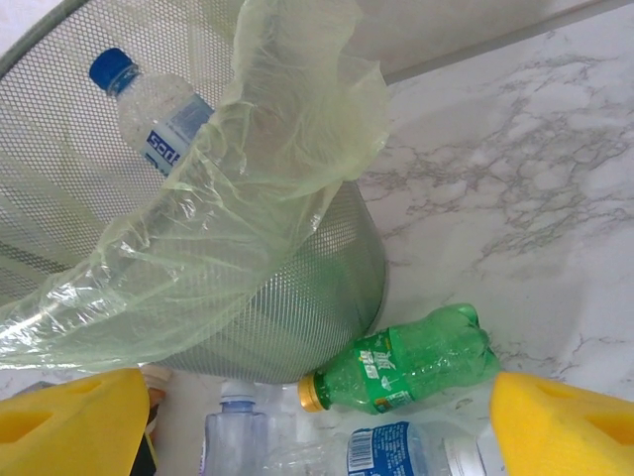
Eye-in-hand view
To narrow the gap between the blue-capped bottle near (161, 111) and the blue label near (377, 451) by nudging only the blue label near (377, 451), which side of the blue label near (377, 451) do you touch, right or left, in the camera's view? Answer: Right.
Which has fewer pixel columns between it and the image's left edge: the blue-capped bottle near (161, 111) or the blue label near (377, 451)? Answer: The blue-capped bottle.
Suppose the wrist-camera picture is spun 180 degrees. Of the green bottle near (390, 369) or the blue label near (377, 451), which ends up closer to the image's bottom? Answer: The green bottle.
